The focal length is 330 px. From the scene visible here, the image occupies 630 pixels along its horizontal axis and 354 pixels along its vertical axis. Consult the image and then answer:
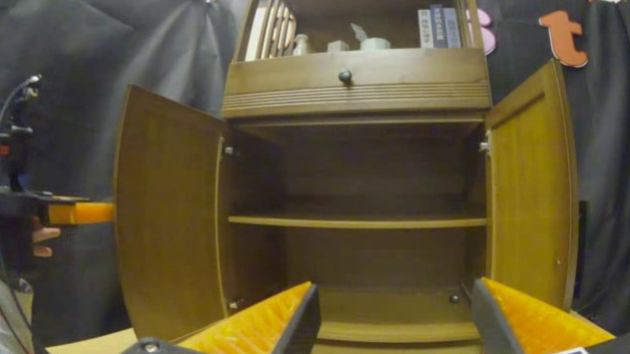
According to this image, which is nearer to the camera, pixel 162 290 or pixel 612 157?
pixel 162 290

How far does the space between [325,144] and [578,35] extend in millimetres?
1058

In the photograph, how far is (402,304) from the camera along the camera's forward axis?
789 millimetres

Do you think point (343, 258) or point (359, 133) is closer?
point (359, 133)

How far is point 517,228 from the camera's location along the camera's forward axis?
0.39 meters

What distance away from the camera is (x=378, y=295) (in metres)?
0.88

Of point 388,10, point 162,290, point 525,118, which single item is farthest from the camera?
point 388,10

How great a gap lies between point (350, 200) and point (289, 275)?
33.6 centimetres

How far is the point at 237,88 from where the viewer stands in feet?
2.12

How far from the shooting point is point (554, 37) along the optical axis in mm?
797

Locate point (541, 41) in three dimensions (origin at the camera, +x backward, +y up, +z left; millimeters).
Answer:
(-813, 545, -773)

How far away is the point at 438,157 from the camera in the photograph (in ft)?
2.88

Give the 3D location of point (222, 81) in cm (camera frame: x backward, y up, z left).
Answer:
(-109.2, 38.3, 35.5)

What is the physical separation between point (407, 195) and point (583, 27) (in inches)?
40.42

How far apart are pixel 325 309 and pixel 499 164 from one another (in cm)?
62.2

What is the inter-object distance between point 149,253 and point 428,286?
779 mm

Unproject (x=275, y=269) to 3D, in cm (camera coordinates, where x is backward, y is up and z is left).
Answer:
(-86.4, -29.4, 12.1)

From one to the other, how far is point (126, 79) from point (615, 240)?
5.351 ft

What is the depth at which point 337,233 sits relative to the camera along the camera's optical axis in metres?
0.95

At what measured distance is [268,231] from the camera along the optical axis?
33.19 inches

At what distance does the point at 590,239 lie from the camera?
69.0cm

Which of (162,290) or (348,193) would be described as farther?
(348,193)

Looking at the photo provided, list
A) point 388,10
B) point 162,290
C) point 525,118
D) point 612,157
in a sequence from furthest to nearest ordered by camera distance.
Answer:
point 388,10, point 612,157, point 162,290, point 525,118
